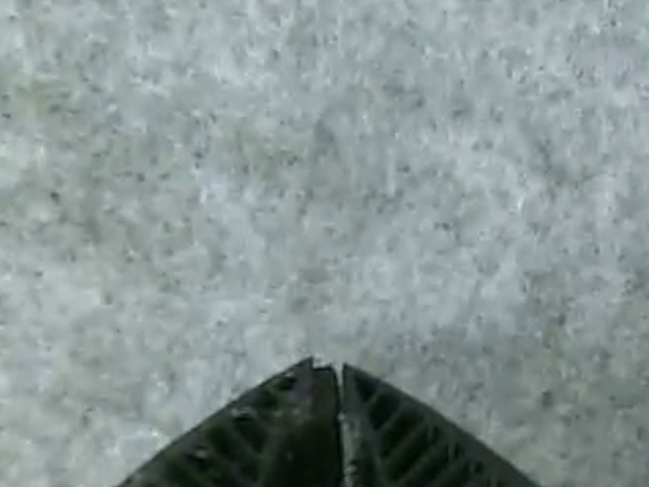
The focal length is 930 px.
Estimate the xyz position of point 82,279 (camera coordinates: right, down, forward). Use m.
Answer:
(-0.033, 0.005, 0.131)

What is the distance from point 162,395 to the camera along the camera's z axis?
0.427 feet

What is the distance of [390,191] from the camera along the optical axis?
133mm

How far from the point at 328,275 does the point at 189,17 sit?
0.041 metres

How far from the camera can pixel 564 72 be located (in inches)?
5.30

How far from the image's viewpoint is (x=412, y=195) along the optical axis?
0.133 metres

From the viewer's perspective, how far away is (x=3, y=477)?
5.08 inches

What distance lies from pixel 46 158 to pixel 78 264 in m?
0.015

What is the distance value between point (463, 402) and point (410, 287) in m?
0.018

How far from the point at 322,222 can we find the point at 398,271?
1.3cm

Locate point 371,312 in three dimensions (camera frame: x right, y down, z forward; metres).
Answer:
(0.007, 0.010, 0.131)

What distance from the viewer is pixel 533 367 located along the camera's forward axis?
131mm

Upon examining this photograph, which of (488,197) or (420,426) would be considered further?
(488,197)

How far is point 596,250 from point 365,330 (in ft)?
0.117

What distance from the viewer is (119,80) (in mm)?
134

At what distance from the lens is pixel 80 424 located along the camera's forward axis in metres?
0.130

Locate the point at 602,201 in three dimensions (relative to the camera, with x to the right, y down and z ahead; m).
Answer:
(0.041, -0.006, 0.133)

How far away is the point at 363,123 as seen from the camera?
0.134 meters

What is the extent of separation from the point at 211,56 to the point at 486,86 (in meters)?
0.039

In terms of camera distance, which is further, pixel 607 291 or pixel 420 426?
pixel 607 291
